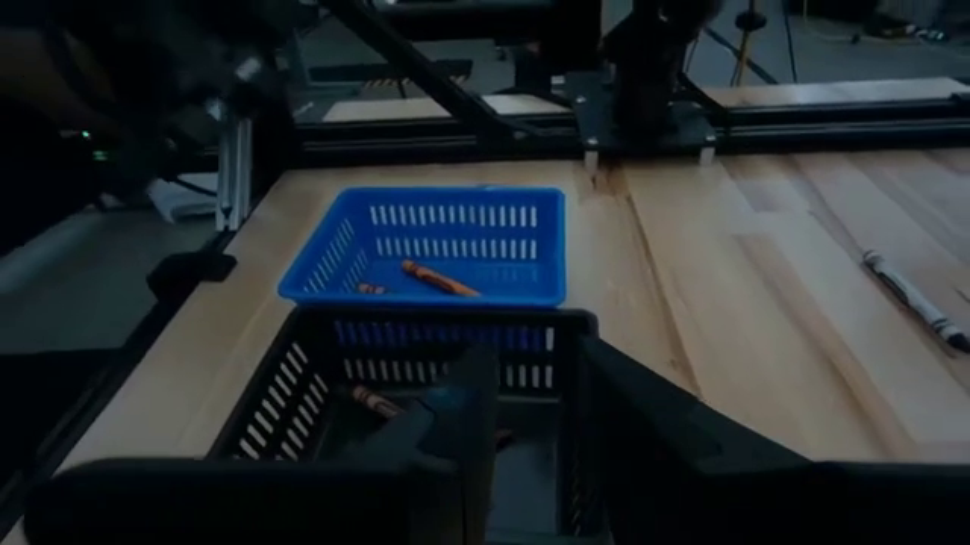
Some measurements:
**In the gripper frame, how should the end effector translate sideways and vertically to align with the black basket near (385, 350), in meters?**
Left by 0.066 m, down by 0.074 m

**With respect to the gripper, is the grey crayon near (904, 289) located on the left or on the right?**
Right

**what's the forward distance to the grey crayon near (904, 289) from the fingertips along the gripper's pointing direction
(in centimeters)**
Approx. 19.3 cm

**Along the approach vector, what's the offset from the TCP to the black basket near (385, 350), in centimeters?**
Approx. 13.4 cm

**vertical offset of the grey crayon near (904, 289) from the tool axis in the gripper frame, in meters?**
Down by 0.063 m

